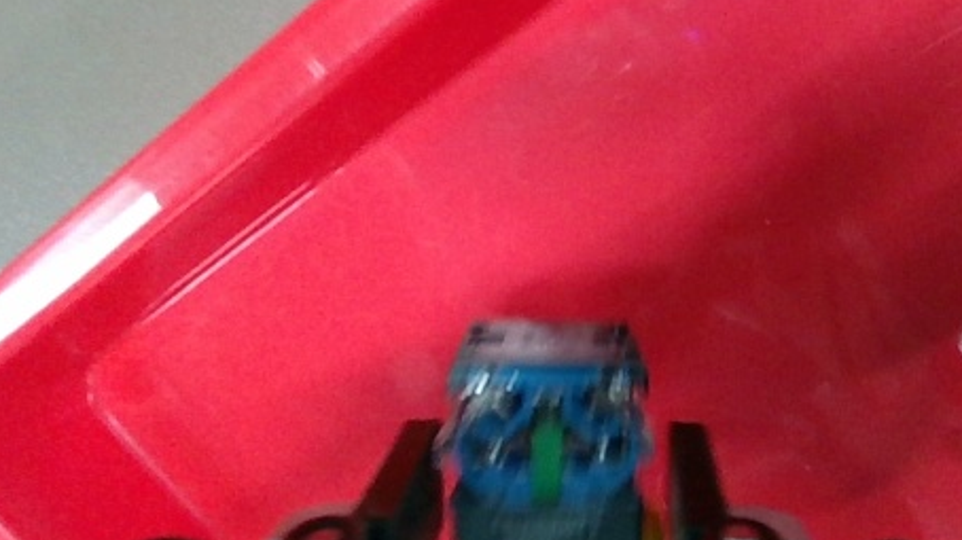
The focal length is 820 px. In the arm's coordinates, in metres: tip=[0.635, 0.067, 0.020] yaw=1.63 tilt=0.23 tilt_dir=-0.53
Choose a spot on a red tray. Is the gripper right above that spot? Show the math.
Red tray: at (708, 73)
Spot straight below the gripper: (552, 467)
Error right in the image ≈ 0.030 m
Error up in the image ≈ 0.075 m
Image right, in the arm's axes = (cos(yaw), sin(yaw)) = (cos(1.63), sin(1.63)) = (-0.059, 0.998)
Image up, in the arm's axes = (-sin(yaw), cos(yaw)) = (-0.998, -0.059)
Move = error right × image right + error up × image up = 0.030 × (-0.059, 0.998) + 0.075 × (-0.998, -0.059) = (-0.077, 0.026) m
Goal = tip + move = (0.635, 0.067) + (-0.077, 0.026) = (0.558, 0.093) m
Length of the move = √((-0.077)² + 0.026²) = 0.081 m
Lined up (within 0.02 m)? 0.081 ≥ 0.02, so no
